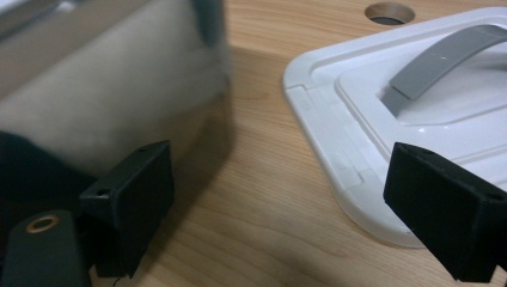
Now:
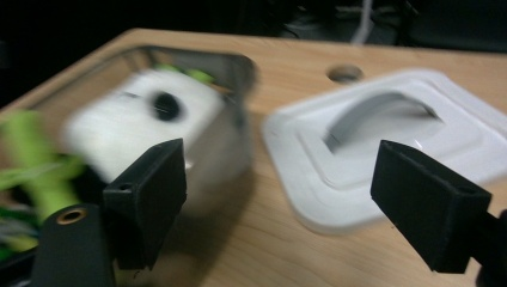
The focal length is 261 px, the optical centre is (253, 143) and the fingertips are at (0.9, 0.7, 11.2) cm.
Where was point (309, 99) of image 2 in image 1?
[349, 41]
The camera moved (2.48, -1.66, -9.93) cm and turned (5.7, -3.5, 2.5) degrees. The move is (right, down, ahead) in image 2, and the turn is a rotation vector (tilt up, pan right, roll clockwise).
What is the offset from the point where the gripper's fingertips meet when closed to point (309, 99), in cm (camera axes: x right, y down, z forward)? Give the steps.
Same point in image 1: (349, 41)
Lens distortion: small
With the camera's turn undone = (349, 41) rotated by (-5.7, 3.5, -2.5) degrees = (360, 64)
Disparity in x = 360 − 309 = 51 px
Pixels from centre = 360 − 253 = 107 px
Depth = (focal length × move right − pixels from centre × move ahead) / disparity = (261 × 2.48 − 107 × (-9.93)) / 51 = (647.28 − (-1062.51)) / 51 = 1709.79 / 51 = 33.5 cm
Right of the camera = (x − centre x) × depth / focal length = (309 − 253) × 33.5 / 261 = 7.2 cm
Down from the camera = (y − centre y) × depth / focal length = (99 − 143) × 33.5 / 261 = -5.6 cm
Offset = (right, down, depth) − fingertips = (7.2, -5.6, 33.5) − (0.9, 0.7, 11.2) = (6.3, -6.3, 22.3) cm
Between the fingers? no
